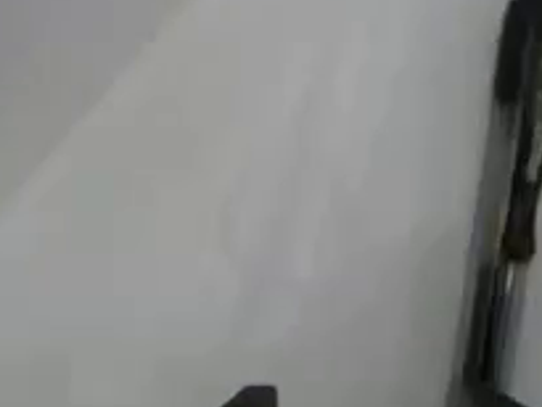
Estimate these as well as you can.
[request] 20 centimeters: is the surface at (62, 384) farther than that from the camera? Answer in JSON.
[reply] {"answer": false}
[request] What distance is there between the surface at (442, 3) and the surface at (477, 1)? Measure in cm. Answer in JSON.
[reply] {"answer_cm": 0.6}
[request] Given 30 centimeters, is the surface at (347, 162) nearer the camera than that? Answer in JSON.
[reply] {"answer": true}
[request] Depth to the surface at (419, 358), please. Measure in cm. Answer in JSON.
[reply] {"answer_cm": 14.9}
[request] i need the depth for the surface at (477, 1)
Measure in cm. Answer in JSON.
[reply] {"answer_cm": 15.5}
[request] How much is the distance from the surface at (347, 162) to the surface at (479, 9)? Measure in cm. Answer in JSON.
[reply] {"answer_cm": 3.6}
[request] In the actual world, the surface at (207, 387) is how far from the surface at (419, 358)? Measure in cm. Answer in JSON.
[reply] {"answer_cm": 3.8}
